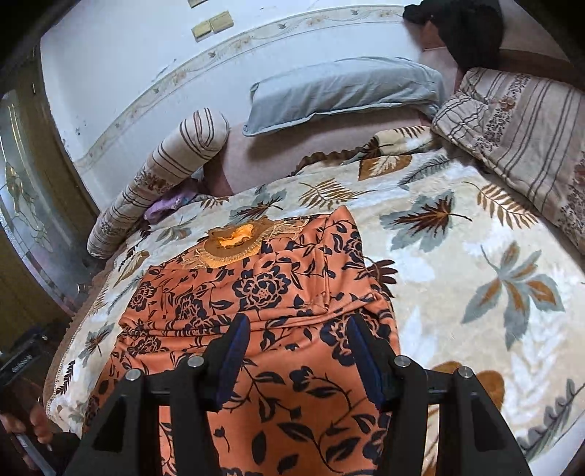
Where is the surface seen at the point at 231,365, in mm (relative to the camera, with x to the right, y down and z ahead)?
(-28, 45, 85)

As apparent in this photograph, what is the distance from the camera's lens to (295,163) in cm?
61.1

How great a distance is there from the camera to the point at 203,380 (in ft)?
0.23

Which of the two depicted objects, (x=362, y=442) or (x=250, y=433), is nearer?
(x=362, y=442)

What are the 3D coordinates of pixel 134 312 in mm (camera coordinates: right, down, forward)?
(-325, 107, 356)

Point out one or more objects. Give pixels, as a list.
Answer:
- striped quilt [523,135]

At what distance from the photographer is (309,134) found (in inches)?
22.53

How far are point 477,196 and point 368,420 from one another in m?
0.41

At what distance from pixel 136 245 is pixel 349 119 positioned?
822mm

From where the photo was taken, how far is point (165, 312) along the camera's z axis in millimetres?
338

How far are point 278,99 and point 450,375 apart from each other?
0.62 m

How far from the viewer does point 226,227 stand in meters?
0.48

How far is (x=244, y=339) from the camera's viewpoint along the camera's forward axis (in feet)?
0.36

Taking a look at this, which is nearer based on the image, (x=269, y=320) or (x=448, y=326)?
(x=448, y=326)

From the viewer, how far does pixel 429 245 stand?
0.28 metres

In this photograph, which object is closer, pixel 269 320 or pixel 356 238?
pixel 269 320

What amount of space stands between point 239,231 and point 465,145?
22.03 inches

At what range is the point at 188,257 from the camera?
0.47m
